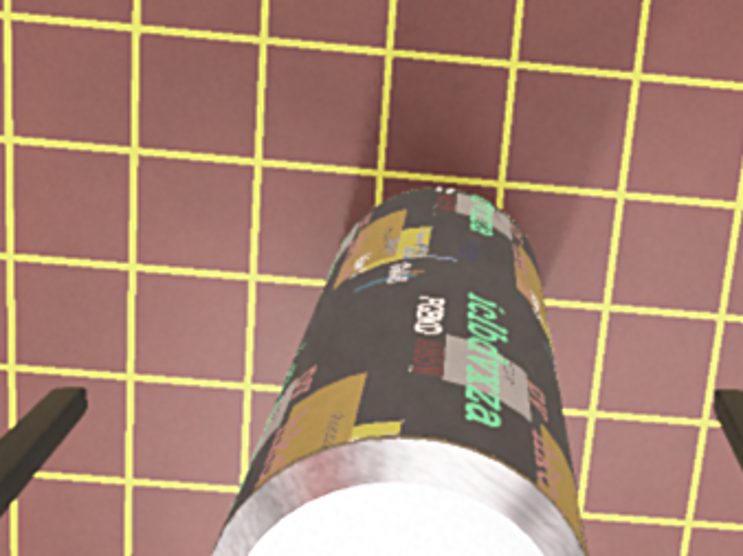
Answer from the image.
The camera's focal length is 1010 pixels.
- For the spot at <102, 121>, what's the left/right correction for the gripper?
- About 3.3 in to the left.
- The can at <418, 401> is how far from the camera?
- 5.6 in from the camera.
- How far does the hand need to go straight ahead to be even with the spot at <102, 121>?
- The spot at <102, 121> is 4.8 in ahead.
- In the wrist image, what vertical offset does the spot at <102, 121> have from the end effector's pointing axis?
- Moving 0.6 in up aligns it.
